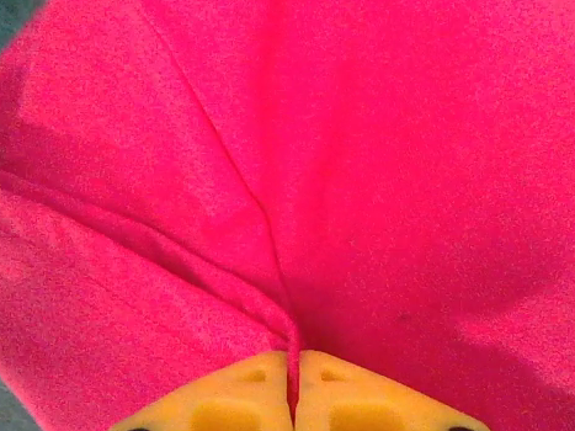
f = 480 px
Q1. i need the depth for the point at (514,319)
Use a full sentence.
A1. The distance from the camera to the point at (514,319) is 10.2cm.

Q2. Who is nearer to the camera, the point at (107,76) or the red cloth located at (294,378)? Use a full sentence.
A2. Of the point at (107,76) and the red cloth located at (294,378), the one in front from the camera's view is the red cloth located at (294,378).

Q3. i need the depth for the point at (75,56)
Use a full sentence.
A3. Along the camera's viewing axis, the point at (75,56) is 14.4cm out.

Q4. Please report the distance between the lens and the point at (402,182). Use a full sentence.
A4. Along the camera's viewing axis, the point at (402,182) is 11.4cm out.

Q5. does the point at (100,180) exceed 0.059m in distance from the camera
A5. yep

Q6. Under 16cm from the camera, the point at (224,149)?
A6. yep

